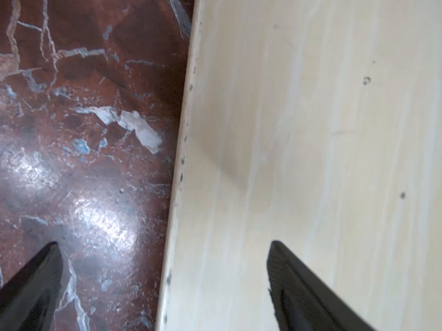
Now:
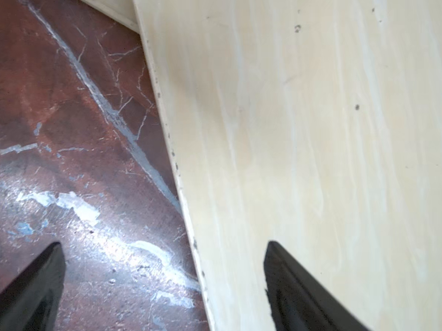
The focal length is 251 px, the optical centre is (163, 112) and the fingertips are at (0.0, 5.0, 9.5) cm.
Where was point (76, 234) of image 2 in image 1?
[134, 161]
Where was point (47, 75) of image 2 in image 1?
out of view
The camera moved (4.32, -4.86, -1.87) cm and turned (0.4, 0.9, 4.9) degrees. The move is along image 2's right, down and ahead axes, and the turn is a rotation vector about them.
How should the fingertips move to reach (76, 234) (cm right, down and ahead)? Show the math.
In image 1: (134, 161)
Lens distortion: small, but non-square pixels can throw off triangulation
Depth by eye ~ 17.5 cm
Right of the camera ~ -6.1 cm
Down from the camera ~ 7.9 cm
From the fingertips = (right, down, depth) - fingertips = (-6.1, 7.9, 17.5) - (0.0, 5.0, 9.5) = (-6.1, 2.9, 8.0) cm
Between the fingers? no
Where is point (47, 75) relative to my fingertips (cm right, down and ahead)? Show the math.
In image 1: out of view, so can't triangulate
Depth by eye ~ 15.9 cm
Right of the camera ~ -7.4 cm
Down from the camera ~ -2.2 cm
From the fingertips = (right, down, depth) - fingertips = (-7.4, -2.2, 15.9) - (0.0, 5.0, 9.5) = (-7.4, -7.2, 6.4) cm
Between the fingers? no
